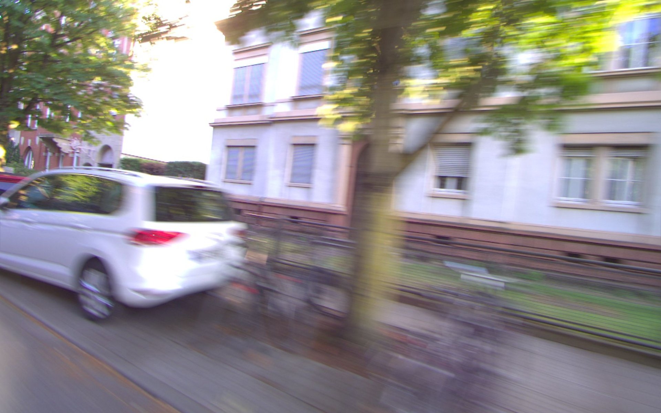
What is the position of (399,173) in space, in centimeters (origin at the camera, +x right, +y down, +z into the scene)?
(72, -42, 359)

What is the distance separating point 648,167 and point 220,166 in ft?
51.8

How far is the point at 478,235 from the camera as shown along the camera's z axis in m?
10.2

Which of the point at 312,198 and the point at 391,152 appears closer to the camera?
the point at 391,152

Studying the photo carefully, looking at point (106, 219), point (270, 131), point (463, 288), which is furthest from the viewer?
point (270, 131)

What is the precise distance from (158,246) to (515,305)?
17.9 feet

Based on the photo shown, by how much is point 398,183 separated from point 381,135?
552 millimetres

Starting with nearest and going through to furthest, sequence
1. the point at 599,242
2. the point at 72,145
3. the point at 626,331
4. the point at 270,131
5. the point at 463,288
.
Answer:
1. the point at 626,331
2. the point at 463,288
3. the point at 599,242
4. the point at 270,131
5. the point at 72,145

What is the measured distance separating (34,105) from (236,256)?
10673mm

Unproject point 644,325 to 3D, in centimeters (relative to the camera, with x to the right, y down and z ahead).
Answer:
(491, 165, 533)

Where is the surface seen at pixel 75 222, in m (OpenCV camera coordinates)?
(-2.93, 0.07, 3.88)

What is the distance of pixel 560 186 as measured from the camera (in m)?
9.76

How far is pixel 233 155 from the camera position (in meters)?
16.4

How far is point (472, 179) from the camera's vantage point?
10425 millimetres

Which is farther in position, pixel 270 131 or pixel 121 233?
pixel 270 131

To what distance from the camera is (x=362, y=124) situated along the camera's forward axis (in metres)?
3.43

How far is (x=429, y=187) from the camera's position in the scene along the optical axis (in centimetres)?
1118

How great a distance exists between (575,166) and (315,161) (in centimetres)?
851

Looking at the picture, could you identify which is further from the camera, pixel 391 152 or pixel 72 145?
pixel 72 145

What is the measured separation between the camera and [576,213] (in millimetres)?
9392

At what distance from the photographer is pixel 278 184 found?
14373 mm

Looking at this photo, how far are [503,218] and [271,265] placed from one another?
7.00m

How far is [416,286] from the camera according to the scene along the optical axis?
6425mm
